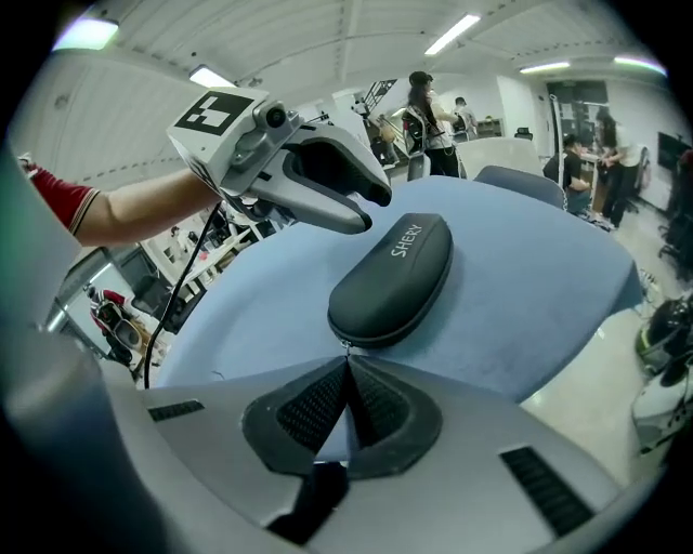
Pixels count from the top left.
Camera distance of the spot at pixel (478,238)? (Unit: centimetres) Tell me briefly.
The z-distance from the camera to the spot at pixel (478,238) is 18.1 cm.
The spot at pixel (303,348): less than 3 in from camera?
No
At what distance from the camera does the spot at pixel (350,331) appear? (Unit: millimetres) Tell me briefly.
The depth of the spot at pixel (350,331) is 130 mm.
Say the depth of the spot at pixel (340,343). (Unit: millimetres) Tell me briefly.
Looking through the camera, the spot at pixel (340,343) is about 142 mm away.
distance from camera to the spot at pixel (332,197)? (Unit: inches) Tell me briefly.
The distance from the camera to the spot at pixel (332,197) is 4.4 in.
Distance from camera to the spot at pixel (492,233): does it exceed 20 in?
No
